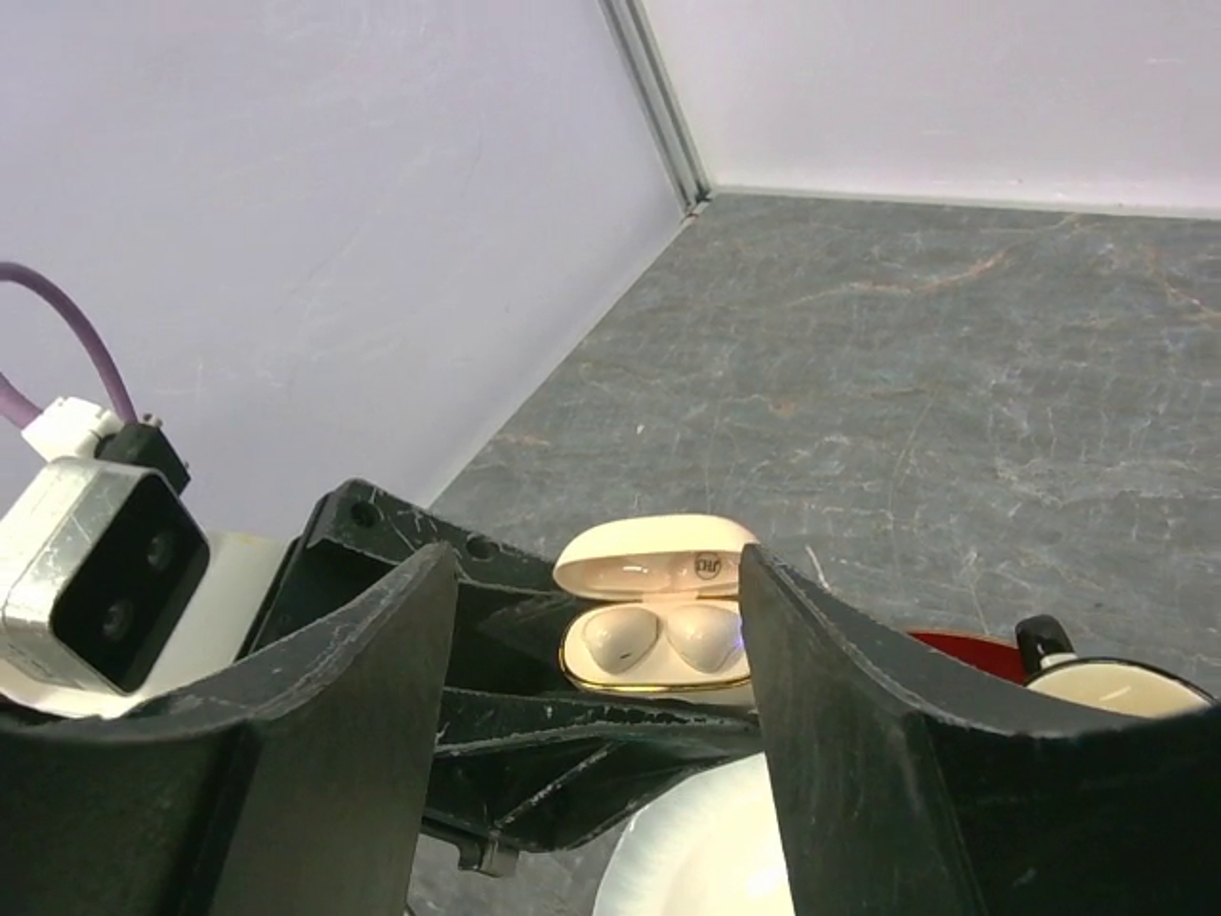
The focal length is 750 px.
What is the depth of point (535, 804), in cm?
19.7
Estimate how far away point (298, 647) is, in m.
0.094
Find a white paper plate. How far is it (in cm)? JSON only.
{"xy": [701, 853], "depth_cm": 37.8}
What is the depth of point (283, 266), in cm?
62.6
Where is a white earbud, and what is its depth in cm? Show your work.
Location: (620, 634)
Opposite edges: (595, 659), (645, 609)
Size in the image = sqrt((645 - 595)^2 + (659 - 609)^2) = 71 px
True size: about 1.6 cm
Distance = focal length * true size / size in the image = 750 * 1.6 / 71 = 16.9 cm
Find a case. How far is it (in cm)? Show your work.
Location: (662, 638)
Opposite edges: (652, 693), (656, 518)
Size in the image = sqrt((656 - 652)^2 + (693 - 518)^2) = 175 px
True size: about 4.0 cm
Distance = focal length * true size / size in the image = 750 * 4.0 / 175 = 17.1 cm
